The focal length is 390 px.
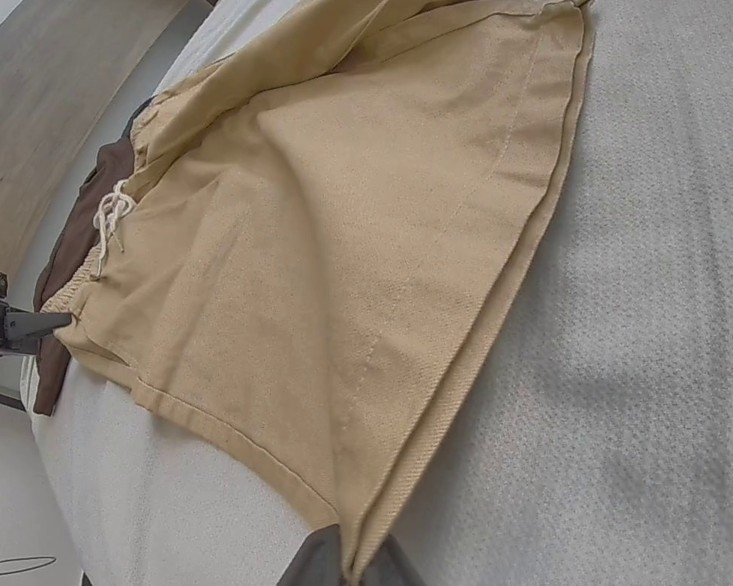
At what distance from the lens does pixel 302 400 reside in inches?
5.32

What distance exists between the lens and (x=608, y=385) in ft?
0.28

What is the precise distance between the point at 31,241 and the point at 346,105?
966 mm

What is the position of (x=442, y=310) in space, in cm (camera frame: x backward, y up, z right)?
(-10.9, -0.5, 2.2)

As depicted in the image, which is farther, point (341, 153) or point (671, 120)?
point (341, 153)

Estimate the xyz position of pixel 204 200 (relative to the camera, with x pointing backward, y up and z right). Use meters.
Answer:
(-0.252, 0.065, -0.111)

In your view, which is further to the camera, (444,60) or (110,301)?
(110,301)

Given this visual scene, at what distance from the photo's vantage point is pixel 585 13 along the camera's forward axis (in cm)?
13.3

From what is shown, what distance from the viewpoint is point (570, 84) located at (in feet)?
0.40

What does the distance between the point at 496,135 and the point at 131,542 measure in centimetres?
28.2

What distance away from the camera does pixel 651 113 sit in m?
0.10

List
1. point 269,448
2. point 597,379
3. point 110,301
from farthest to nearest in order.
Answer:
point 110,301, point 269,448, point 597,379

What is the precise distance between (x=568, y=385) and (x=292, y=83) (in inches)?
9.55

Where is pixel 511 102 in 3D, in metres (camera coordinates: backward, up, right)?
(-0.135, 0.072, 0.055)

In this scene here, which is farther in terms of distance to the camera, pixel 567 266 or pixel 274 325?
pixel 274 325

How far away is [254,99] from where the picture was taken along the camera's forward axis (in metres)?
0.26

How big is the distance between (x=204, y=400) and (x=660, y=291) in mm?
179

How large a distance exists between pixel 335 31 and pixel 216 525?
263 mm

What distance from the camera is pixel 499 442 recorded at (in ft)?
0.31

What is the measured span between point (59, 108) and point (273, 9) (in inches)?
28.73

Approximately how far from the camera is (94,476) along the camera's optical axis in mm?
245

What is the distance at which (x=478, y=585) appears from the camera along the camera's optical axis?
8.1cm

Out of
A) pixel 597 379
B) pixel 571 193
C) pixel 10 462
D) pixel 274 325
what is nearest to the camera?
pixel 597 379
